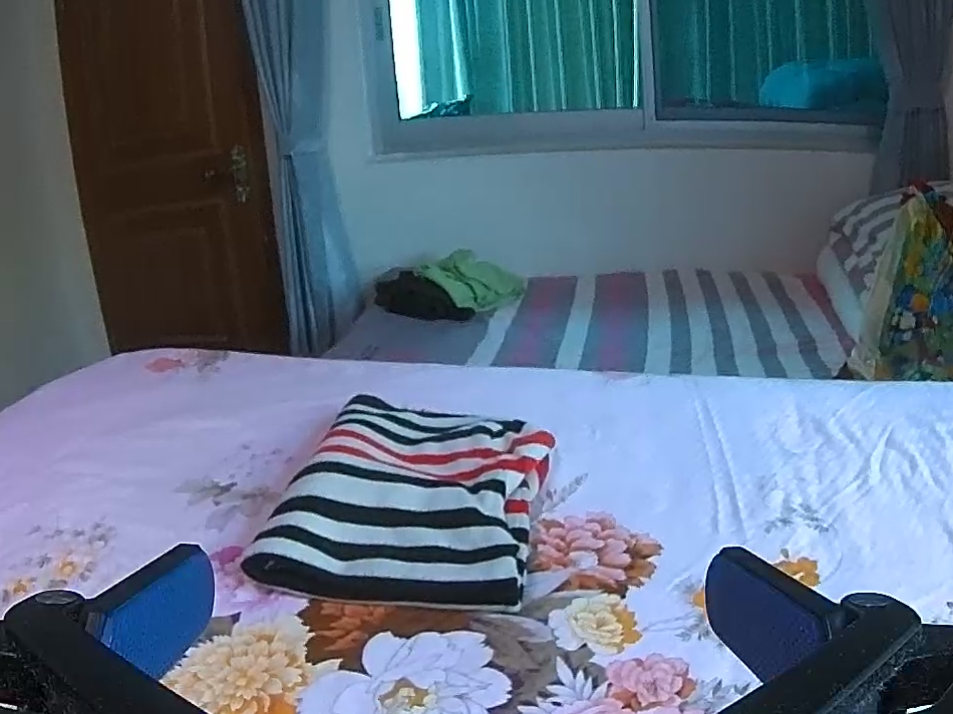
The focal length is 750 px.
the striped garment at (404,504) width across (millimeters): 216
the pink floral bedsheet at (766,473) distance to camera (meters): 0.699
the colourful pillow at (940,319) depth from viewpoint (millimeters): 1334
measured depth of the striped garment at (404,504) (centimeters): 64.3
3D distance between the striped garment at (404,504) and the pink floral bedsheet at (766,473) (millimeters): 363
